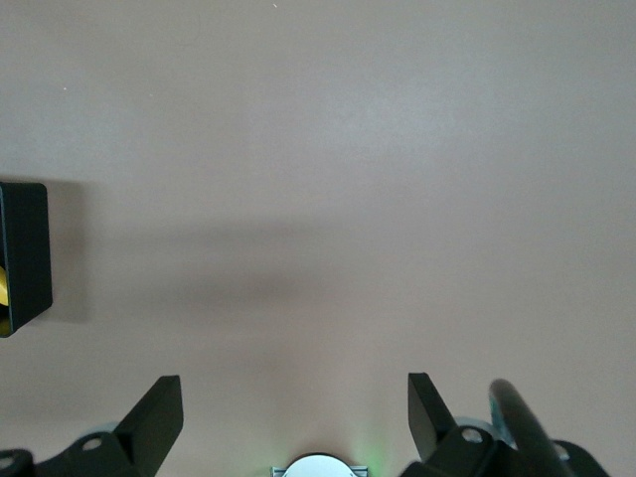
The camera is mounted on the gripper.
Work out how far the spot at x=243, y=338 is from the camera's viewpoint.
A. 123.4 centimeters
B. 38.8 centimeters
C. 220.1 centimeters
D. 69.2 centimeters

D

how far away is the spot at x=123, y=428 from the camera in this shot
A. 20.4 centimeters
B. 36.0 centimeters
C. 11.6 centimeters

C

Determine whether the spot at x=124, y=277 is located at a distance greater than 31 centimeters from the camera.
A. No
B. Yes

B

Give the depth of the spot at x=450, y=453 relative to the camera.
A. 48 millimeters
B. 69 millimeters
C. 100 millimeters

C

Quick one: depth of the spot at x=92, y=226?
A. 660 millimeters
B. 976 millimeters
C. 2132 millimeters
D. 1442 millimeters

A

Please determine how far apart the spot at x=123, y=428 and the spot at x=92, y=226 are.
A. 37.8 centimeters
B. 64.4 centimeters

B

